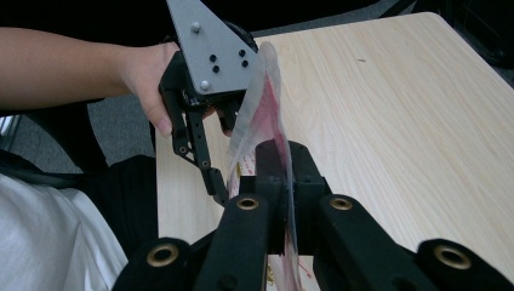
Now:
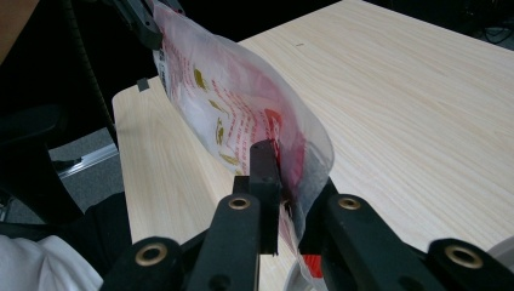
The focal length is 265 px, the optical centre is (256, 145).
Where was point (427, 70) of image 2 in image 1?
[480, 144]
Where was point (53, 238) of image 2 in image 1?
[82, 196]
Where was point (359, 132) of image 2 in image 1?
[390, 194]
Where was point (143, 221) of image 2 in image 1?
[170, 218]
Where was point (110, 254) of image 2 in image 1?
[131, 224]
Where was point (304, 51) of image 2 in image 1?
[364, 71]
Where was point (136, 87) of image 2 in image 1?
hidden
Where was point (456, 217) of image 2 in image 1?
out of view
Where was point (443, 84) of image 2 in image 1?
[489, 166]
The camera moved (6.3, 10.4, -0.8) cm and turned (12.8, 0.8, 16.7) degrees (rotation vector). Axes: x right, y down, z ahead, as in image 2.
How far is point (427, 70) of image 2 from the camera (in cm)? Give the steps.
Match in image 1: (480, 144)
Lens distortion: small
With the camera's turn undone = (480, 144) rotated by (-12.8, -0.8, -16.7) degrees = (472, 139)
Parallax in y = 139 - 70 = 69 px
Pixels from centre = 139 - 145 = -6 px
Depth = (focal length · move down - pixels from centre · move ahead) / parallax = (265 · 10.4 - (-6) · (-0.8)) / 69 = (2756 - 4.8) / 69 = 2751.2 / 69 = 39.9 cm
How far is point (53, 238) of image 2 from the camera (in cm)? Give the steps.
Match in image 1: (82, 196)
Lens distortion: small
With the camera's turn undone = (82, 196) rotated by (-12.8, -0.8, -16.7) degrees = (93, 317)
Parallax in y = 317 - 238 = 79 px
Pixels from centre = 317 - 145 = 172 px
Depth = (focal length · move down - pixels from centre · move ahead) / parallax = (265 · 10.4 - 172 · (-0.8)) / 79 = (2756 - (-137.6)) / 79 = 2893.6 / 79 = 36.6 cm
